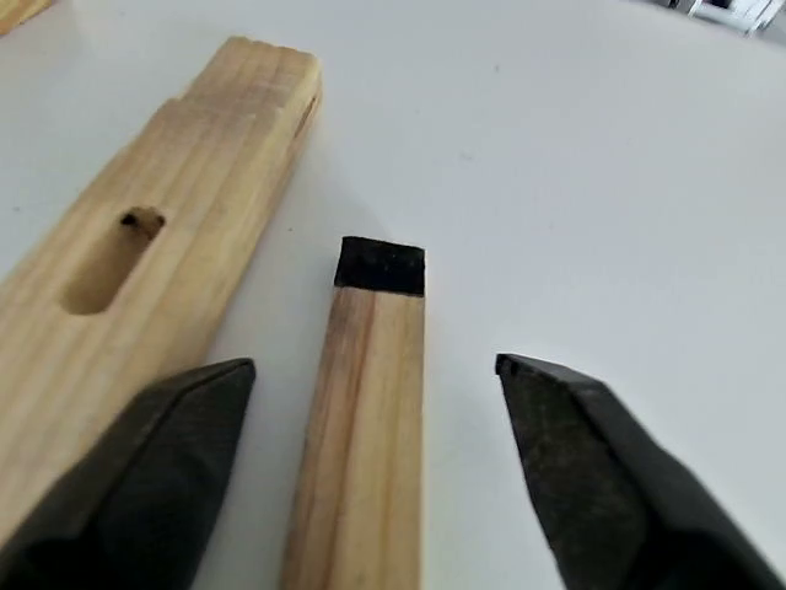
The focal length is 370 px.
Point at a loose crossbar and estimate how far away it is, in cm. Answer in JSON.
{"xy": [376, 307], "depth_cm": 10.6}
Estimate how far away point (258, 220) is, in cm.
12.2
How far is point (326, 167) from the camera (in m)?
0.153
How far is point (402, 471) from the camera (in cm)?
8.6
